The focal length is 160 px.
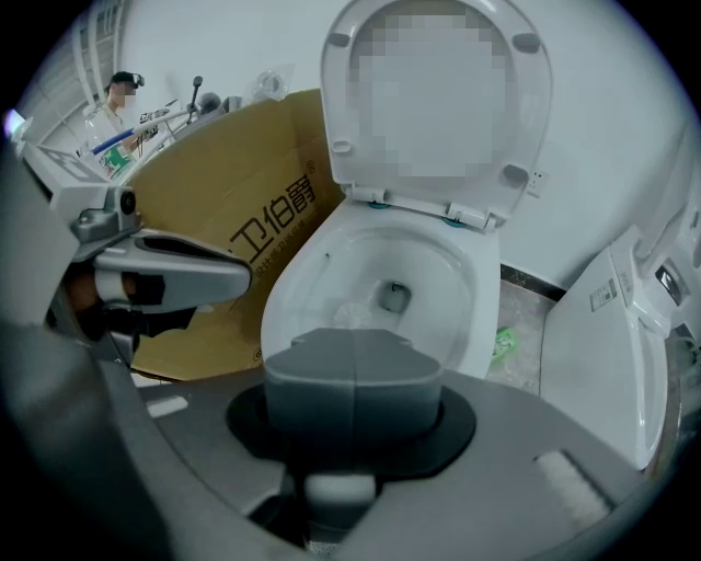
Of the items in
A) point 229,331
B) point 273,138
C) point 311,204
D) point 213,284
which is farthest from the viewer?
point 311,204

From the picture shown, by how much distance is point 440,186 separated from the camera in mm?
248

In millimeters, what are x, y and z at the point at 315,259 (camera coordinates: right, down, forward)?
(-75, -35, 320)

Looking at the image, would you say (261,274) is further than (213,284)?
Yes

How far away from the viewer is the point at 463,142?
7.14 inches

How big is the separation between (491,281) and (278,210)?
0.44m

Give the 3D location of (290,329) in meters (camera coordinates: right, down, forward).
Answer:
(-0.106, 0.089, 0.261)

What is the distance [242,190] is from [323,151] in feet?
0.83

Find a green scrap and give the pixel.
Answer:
(503,344)

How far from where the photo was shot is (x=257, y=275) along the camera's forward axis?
13.81 inches

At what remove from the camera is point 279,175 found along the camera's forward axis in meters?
0.31

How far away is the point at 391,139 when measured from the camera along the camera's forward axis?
234mm

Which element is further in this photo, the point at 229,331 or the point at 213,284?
the point at 229,331

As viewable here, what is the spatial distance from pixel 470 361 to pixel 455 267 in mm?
193

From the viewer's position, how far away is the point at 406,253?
380 millimetres

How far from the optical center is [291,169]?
33.1cm

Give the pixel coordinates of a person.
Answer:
(115, 103)

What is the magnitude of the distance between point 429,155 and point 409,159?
3.7 cm

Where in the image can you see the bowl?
(482, 295)

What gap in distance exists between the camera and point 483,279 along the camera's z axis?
0.735ft

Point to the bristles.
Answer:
(354,317)
